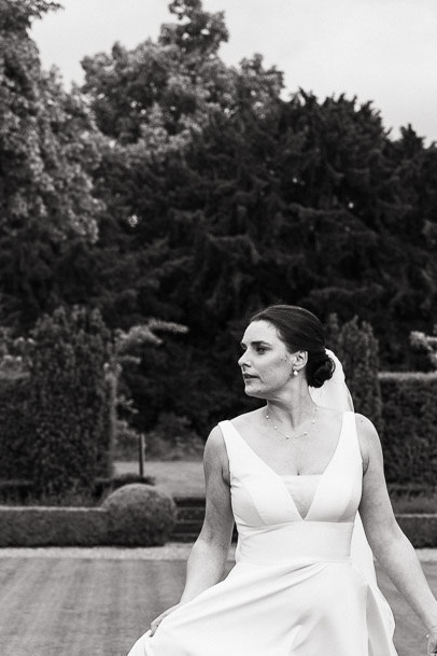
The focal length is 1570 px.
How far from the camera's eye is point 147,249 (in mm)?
40163

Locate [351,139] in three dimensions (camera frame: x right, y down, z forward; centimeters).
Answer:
(344, -488, 4153)

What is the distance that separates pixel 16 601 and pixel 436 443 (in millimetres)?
12862

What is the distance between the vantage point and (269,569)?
4.67 metres

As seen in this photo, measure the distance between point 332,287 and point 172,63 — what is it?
43.4 feet

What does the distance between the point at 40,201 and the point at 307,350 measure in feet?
73.2

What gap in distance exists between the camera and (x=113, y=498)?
20.6 meters

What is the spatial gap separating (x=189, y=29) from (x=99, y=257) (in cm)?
1691

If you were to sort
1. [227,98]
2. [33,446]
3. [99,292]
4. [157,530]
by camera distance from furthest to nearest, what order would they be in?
[227,98], [99,292], [33,446], [157,530]

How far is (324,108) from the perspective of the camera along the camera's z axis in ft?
139

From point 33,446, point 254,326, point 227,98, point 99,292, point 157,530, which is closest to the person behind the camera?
point 254,326

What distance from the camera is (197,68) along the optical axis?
50.5 metres

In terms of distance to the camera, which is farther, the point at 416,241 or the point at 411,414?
the point at 416,241

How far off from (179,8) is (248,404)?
18.7m

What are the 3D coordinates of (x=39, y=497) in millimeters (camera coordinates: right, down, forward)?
(-2737, 2583, 23827)

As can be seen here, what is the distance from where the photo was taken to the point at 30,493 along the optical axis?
955 inches

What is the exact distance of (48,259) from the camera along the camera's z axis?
36947mm

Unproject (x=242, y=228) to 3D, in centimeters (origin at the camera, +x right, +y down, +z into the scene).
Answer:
(61, -254, 4074)

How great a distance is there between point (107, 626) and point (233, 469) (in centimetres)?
831

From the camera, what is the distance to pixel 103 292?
126 ft

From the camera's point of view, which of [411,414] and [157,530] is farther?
[411,414]

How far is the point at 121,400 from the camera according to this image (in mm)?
31299

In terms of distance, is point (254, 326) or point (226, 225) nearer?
point (254, 326)
